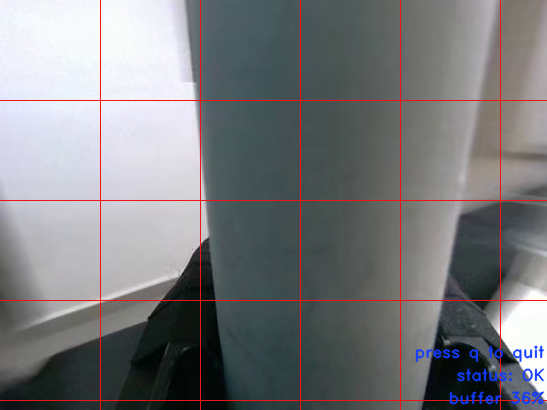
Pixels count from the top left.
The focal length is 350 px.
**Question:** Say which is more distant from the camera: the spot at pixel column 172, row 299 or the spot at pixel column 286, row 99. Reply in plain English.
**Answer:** The spot at pixel column 172, row 299.

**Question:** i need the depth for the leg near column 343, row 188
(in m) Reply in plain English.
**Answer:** The depth is 0.052m.

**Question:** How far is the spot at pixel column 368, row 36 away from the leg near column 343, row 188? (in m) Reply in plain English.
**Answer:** It's about 0.021m.

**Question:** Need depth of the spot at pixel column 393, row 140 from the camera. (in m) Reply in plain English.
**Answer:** The spot at pixel column 393, row 140 sits about 0.050m away.

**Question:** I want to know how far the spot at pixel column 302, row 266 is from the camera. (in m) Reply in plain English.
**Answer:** It's about 0.057m away.

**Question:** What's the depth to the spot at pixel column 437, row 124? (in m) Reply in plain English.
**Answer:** I'd estimate 0.051m.

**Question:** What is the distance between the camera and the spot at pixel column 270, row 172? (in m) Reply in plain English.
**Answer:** That's 0.053m.

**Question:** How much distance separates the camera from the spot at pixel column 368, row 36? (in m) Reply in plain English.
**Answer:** It's 0.047m away.

